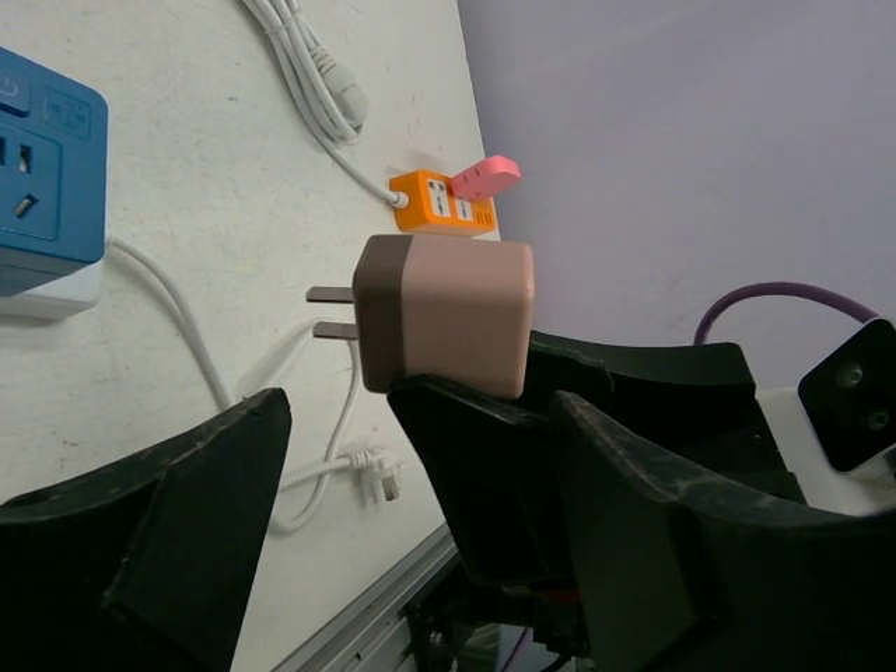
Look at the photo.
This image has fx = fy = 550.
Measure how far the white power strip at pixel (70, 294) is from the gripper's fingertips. Close to 15.9 cm.
